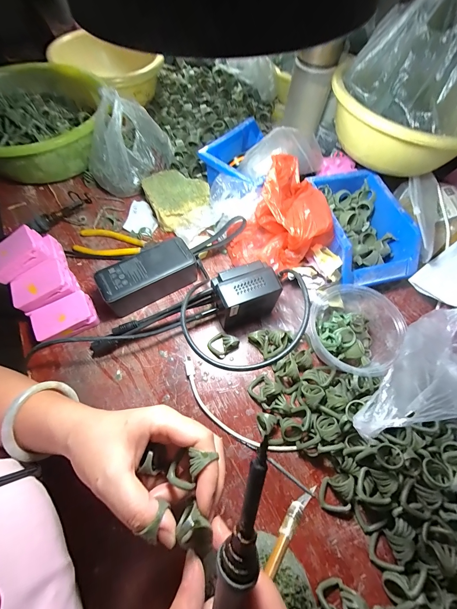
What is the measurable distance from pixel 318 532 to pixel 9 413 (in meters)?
0.32

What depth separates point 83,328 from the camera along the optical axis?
1.143 ft

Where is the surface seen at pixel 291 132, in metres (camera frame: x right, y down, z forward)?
(0.088, -0.238, 0.361)

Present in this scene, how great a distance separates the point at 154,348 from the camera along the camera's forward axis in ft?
1.15

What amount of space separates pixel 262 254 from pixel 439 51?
0.30 metres

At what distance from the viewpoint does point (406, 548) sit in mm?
250

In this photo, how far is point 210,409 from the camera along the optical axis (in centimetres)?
31.9

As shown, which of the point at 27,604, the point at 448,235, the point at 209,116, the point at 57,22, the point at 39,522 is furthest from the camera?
the point at 57,22

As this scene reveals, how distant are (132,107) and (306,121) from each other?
343mm

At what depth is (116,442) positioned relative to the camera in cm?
19.7

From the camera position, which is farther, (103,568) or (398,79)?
(398,79)

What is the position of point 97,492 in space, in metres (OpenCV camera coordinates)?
(-0.089, 0.128, 0.178)

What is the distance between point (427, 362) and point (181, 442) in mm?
236

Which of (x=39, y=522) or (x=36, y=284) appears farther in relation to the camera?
(x=36, y=284)

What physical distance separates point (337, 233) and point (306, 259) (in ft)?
0.17

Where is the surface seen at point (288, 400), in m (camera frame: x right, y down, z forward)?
(0.075, 0.120, 0.326)

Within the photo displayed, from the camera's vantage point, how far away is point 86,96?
1.735 ft

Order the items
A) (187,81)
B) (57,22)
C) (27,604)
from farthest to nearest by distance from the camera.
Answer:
(57,22)
(187,81)
(27,604)

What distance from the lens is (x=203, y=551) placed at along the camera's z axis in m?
0.18

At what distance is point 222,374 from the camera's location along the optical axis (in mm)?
340

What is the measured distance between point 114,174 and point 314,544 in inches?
22.25

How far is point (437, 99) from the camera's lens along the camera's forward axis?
0.32m

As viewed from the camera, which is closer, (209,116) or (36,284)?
(36,284)
